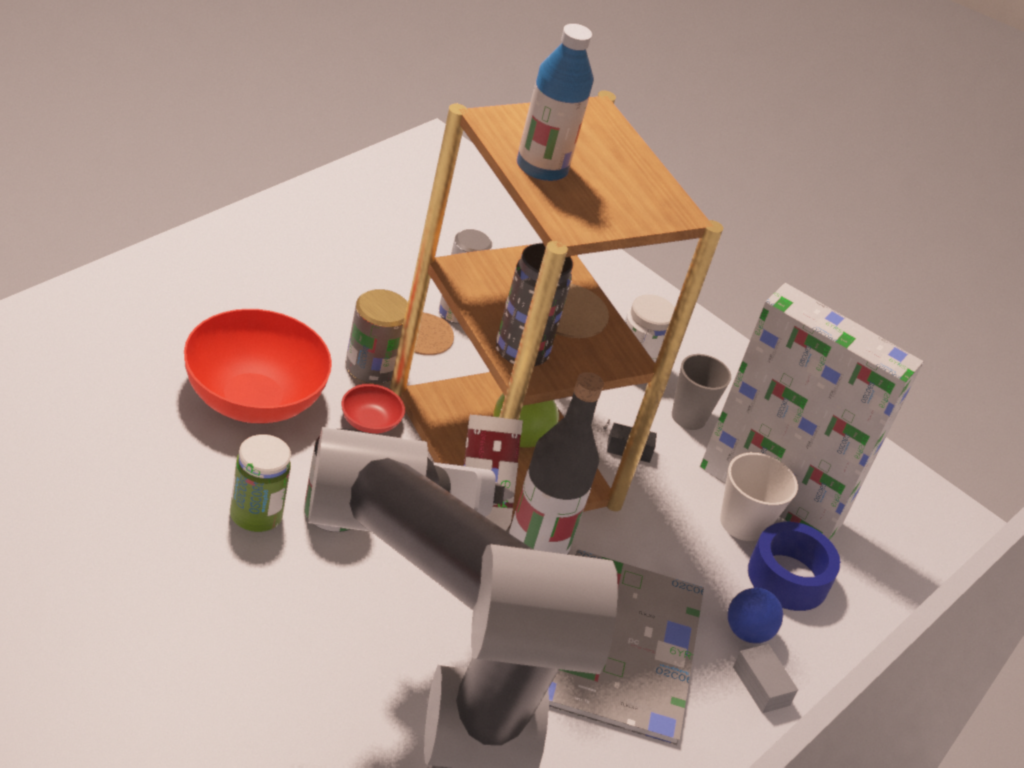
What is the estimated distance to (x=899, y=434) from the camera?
11.179 feet

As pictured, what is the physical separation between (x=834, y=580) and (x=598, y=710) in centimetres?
37.5

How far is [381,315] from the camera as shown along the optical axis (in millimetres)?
2118

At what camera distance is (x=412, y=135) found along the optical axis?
8.633 feet

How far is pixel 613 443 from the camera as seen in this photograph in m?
2.166

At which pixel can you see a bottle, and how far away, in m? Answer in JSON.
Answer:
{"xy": [557, 107], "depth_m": 1.745}

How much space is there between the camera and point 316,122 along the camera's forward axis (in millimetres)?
3807

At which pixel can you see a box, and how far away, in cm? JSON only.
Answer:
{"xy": [812, 404], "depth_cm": 203.6}

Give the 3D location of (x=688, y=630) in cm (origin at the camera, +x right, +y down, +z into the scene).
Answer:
(21.1, 29.5, 196.1)

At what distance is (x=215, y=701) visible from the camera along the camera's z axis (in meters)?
1.763

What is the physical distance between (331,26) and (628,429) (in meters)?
2.263

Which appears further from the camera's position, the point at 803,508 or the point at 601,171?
the point at 803,508

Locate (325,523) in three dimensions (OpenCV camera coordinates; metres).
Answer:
(-0.181, 0.136, 1.597)

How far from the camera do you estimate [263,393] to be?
2.121m

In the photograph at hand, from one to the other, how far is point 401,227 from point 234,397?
466mm

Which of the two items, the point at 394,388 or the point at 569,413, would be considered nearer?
the point at 569,413

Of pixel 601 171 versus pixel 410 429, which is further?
pixel 410 429

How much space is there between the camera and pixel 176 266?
89.62 inches

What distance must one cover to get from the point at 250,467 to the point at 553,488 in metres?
0.348
